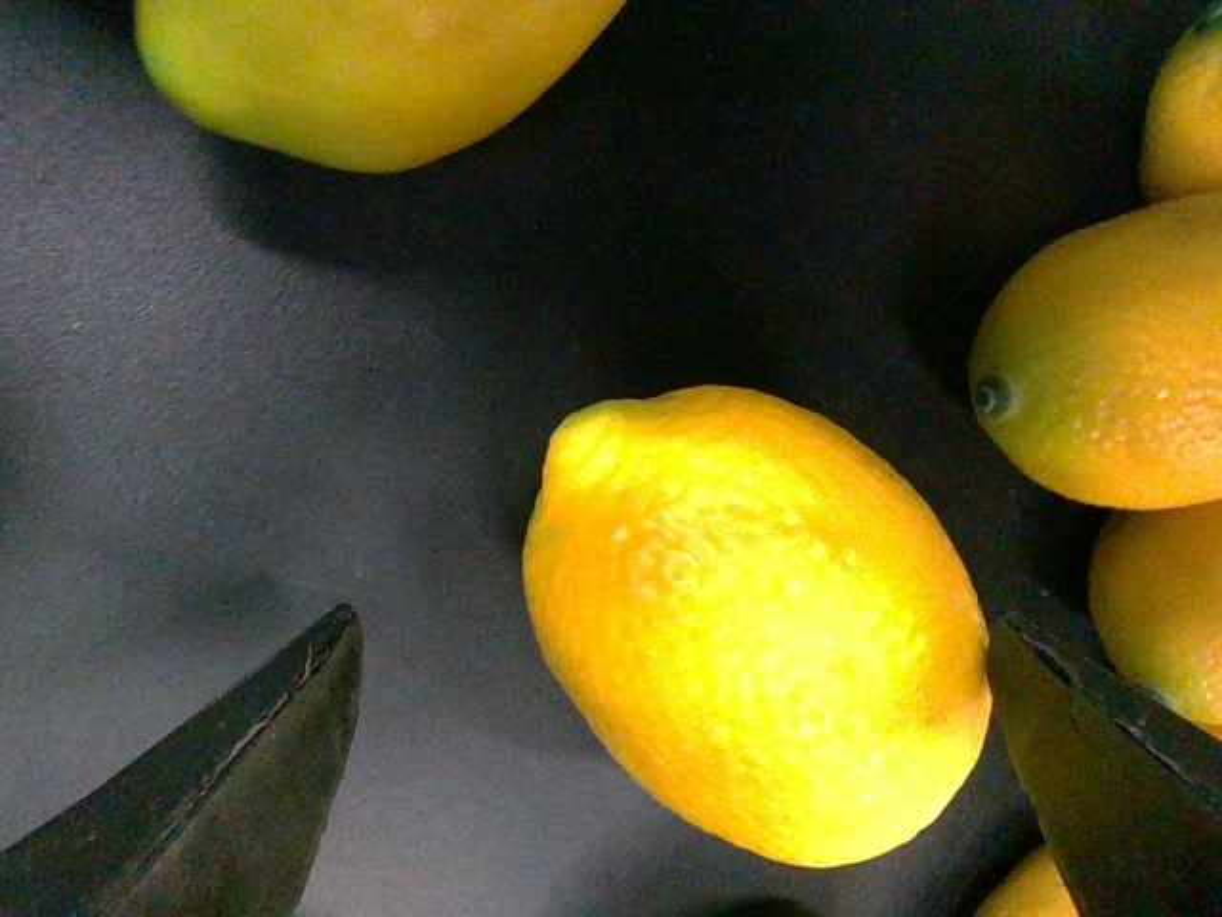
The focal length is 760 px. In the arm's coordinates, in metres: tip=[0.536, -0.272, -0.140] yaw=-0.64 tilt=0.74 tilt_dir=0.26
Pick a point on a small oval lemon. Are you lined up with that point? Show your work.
Small oval lemon: at (753, 614)
Going straight down, the gripper lands at: (671, 638)
Offset right in the image ≈ 0.006 m
Offset up in the image ≈ 0.004 m
Image right, in the arm's axes = (cos(yaw), sin(yaw)) = (cos(-0.64), sin(-0.64)) = (0.802, -0.597)
Image up, in the arm's axes = (-sin(yaw), cos(yaw)) = (0.597, 0.802)
Move = offset right · image right + offset up · image up = 0.006 · (0.802, -0.597) + 0.004 · (0.597, 0.802) = (0.007, 0.000) m
Target = tip + move = (0.536, -0.272) + (0.007, 0.000) = (0.543, -0.272) m
Distance to move = √(0.007² + 0.000²) = 0.007 m
Lined up (within 0.02 m)? 0.007 < 0.02, so yes
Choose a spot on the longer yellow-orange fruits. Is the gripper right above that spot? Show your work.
Longer yellow-orange fruits: at (1117, 354)
Going straight down, the gripper lands at: (671, 638)
Offset right in the image ≈ 0.086 m
Offset up in the image ≈ 0.045 m
Image right, in the arm's axes = (cos(yaw), sin(yaw)) = (cos(-0.64), sin(-0.64)) = (0.802, -0.597)
Image up, in the arm's axes = (-sin(yaw), cos(yaw)) = (0.597, 0.802)
Move = offset right · image right + offset up · image up = 0.086 · (0.802, -0.597) + 0.045 · (0.597, 0.802) = (0.096, -0.015) m
Target = tip + move = (0.536, -0.272) + (0.096, -0.015) = (0.632, -0.287) m
Distance to move = √(0.096² + (-0.015)²) = 0.097 m
Lined up (within 0.02 m)? 0.097 ≥ 0.02, so no
